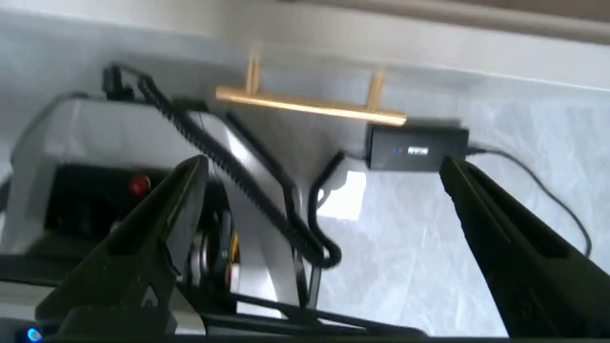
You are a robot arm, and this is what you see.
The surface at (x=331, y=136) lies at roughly 703 millimeters from the camera.
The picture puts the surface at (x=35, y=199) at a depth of 501 millimeters.
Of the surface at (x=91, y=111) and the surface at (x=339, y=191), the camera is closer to the surface at (x=91, y=111).
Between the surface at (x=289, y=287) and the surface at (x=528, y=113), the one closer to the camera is the surface at (x=289, y=287).
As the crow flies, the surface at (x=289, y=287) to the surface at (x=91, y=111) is 448 millimeters.
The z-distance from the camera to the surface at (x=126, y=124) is 498 millimeters.
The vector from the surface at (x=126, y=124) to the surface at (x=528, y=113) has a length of 803 millimeters.
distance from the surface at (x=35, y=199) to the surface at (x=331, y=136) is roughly 556 millimeters
